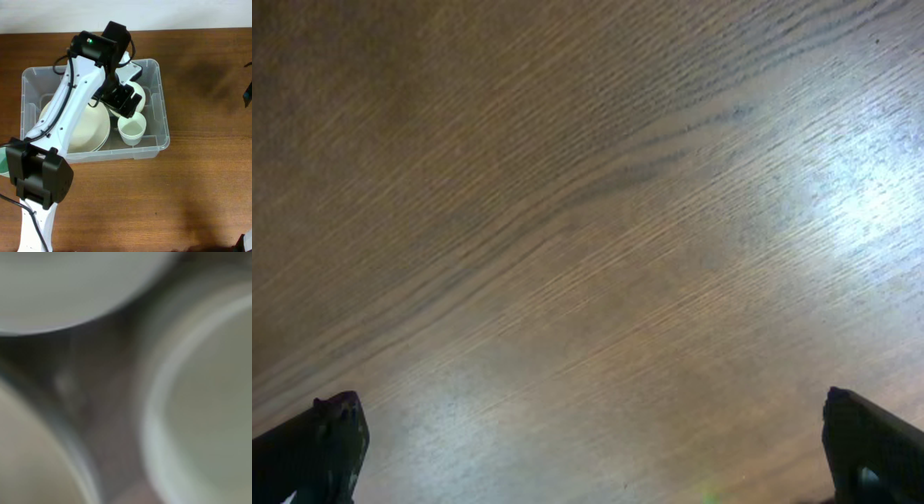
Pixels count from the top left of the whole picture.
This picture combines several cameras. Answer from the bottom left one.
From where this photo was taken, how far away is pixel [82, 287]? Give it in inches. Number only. 6.8
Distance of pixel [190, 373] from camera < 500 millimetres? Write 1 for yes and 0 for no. 1
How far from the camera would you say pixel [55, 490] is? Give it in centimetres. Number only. 19.9
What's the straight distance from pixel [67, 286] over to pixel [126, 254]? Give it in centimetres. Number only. 2.4
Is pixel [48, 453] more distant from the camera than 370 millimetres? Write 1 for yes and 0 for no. 0
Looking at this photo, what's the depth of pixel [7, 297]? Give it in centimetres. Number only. 18.2
